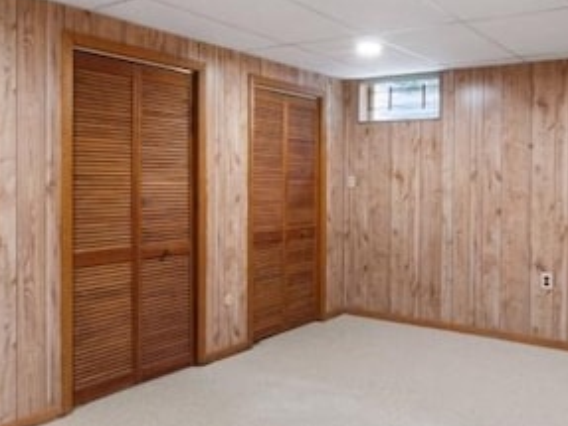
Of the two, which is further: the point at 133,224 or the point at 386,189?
the point at 386,189

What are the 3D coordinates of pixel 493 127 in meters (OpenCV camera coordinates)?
(1.80, -0.73, 4.85)

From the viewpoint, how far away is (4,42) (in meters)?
3.14

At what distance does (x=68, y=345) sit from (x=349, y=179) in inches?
125

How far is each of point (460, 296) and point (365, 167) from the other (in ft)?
4.97

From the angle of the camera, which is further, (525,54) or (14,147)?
(525,54)

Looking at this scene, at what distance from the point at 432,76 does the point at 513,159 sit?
42.0 inches

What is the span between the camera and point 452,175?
201 inches

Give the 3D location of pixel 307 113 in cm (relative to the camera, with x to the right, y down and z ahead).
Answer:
(23, -92, 538)

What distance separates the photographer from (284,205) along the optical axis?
514 cm

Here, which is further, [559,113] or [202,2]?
[559,113]

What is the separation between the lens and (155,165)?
4040 millimetres

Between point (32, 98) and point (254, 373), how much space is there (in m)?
2.28

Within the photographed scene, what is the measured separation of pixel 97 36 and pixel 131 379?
217 centimetres

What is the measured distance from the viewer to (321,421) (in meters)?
3.35

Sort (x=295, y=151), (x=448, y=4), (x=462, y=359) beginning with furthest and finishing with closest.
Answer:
(x=295, y=151) → (x=462, y=359) → (x=448, y=4)

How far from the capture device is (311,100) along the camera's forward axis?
17.7 ft

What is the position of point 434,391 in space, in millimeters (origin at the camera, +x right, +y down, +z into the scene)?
(975, 1138, 3767)

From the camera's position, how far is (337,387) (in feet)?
12.7

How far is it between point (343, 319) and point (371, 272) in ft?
1.73

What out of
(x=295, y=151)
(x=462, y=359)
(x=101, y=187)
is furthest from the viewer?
(x=295, y=151)

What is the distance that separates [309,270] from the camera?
551 centimetres

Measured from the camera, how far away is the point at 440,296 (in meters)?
5.25
